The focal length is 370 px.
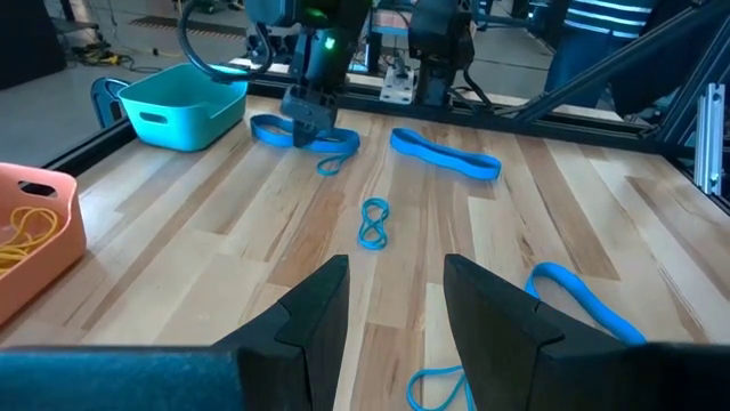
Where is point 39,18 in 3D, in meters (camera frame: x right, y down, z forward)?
(-2.393, -1.383, 2.674)

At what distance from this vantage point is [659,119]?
551 mm

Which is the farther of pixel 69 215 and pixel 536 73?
pixel 536 73

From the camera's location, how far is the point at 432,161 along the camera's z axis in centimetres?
46.9

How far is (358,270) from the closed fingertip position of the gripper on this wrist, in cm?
20.2

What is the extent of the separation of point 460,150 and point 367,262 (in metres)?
0.27

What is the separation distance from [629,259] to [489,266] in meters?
0.15

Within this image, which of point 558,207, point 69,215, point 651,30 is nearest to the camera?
point 69,215

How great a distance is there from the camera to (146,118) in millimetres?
406

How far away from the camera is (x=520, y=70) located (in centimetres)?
358.9

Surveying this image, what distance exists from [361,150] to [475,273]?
401 mm

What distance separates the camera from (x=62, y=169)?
36.0 centimetres

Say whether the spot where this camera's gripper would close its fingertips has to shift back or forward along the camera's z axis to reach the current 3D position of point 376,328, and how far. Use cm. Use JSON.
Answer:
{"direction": "forward", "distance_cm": 15.4}

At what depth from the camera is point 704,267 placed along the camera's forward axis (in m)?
0.35

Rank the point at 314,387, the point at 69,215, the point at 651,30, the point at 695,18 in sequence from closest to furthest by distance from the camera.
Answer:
the point at 314,387
the point at 69,215
the point at 695,18
the point at 651,30

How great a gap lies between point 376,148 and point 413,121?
0.12 m

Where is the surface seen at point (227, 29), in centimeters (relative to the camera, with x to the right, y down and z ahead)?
(-159.0, -203.9, 417.0)

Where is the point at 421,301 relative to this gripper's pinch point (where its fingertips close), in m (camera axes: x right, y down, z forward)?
(0.032, 0.053, 0.178)

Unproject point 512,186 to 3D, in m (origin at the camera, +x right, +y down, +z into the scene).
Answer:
(0.174, -0.026, 0.443)

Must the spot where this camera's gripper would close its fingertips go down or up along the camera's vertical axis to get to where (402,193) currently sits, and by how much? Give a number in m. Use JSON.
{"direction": "up", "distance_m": 0.036}

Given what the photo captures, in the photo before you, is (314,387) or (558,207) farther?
(558,207)

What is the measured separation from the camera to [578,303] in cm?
30.0

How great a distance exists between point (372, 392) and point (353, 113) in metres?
0.44

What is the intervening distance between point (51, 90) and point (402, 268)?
10.888 feet

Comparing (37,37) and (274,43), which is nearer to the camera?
(274,43)

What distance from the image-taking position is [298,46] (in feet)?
1.23

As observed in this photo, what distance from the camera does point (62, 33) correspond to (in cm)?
313.1
